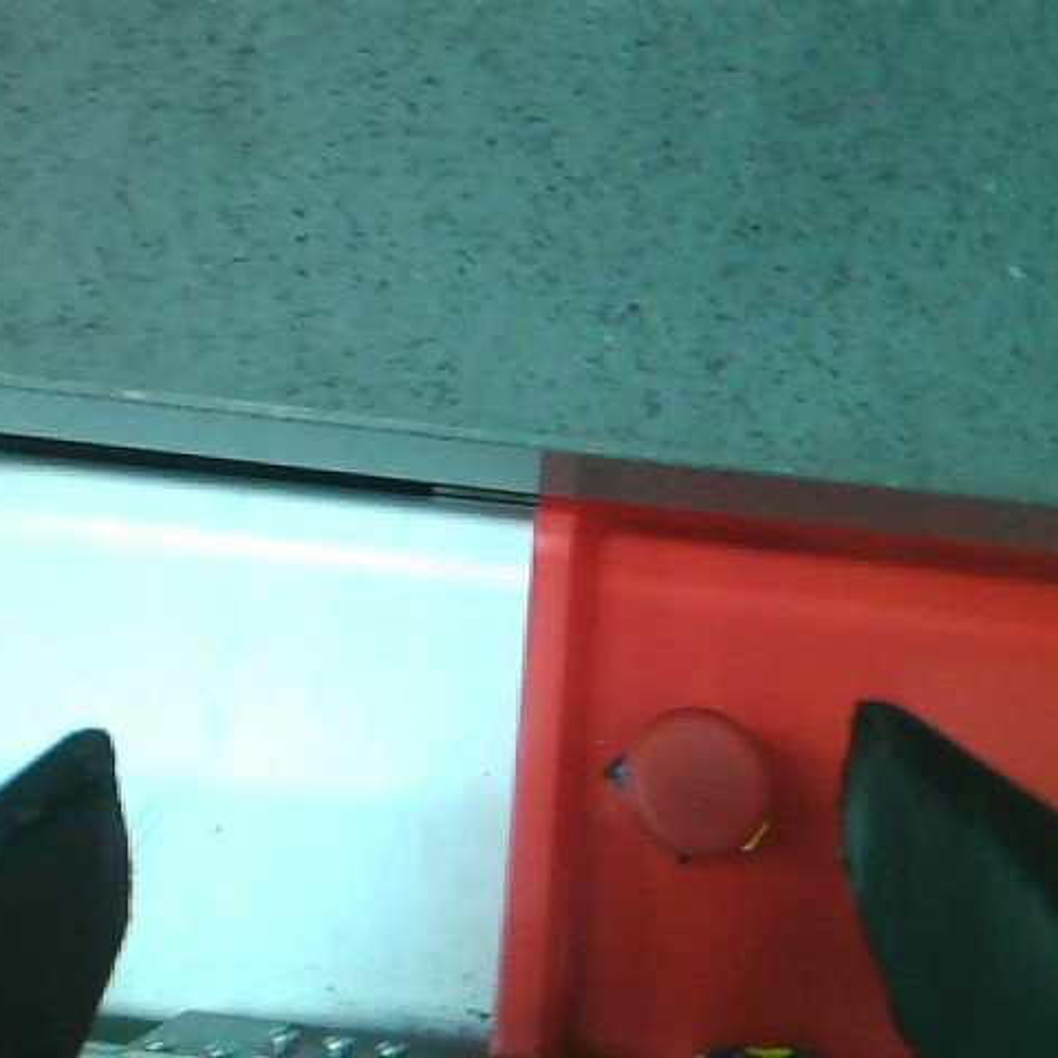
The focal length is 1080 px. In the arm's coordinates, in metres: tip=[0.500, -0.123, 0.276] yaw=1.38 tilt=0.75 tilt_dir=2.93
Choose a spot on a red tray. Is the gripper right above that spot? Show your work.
Red tray: pixel (1045, 662)
Spot straight below the gripper: (486, 899)
Error right in the picture ~ 0.188 m
Error up in the picture ~ 0.071 m
Picture right, in the arm's axes = (cos(yaw), sin(yaw)) = (cos(1.38), sin(1.38)) = (0.190, 0.982)
Picture up, in the arm's axes = (-sin(yaw), cos(yaw)) = (-0.982, 0.190)
Move = error right * picture right + error up * picture up = 0.188 * (0.190, 0.982) + 0.071 * (-0.982, 0.190) = (-0.034, 0.198) m
New position = tip + move = (0.500, -0.123) + (-0.034, 0.198) = (0.466, 0.075) m
Length of the move = sqrt((-0.034)**2 + 0.198**2) = 0.201 m
Lined up (within 0.02 m)? 0.201 >= 0.02, so no
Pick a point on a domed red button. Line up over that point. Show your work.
Domed red button: pixel (693, 776)
Spot straight below the gripper: (486, 899)
Error right in the picture ~ 0.053 m
Error up in the picture ~ 0.026 m
Picture right, in the arm's axes = (cos(yaw), sin(yaw)) = (cos(1.38), sin(1.38)) = (0.190, 0.982)
Picture up, in the arm's axes = (-sin(yaw), cos(yaw)) = (-0.982, 0.190)
Move = error right * picture right + error up * picture up = 0.053 * (0.190, 0.982) + 0.026 * (-0.982, 0.190) = (-0.015, 0.057) m
New position = tip + move = (0.500, -0.123) + (-0.015, 0.057) = (0.485, -0.066) m
Length of the move = sqrt((-0.015)**2 + 0.057**2) = 0.059 m
Lined up already (within 0.02 m)? 0.059 >= 0.02, so no
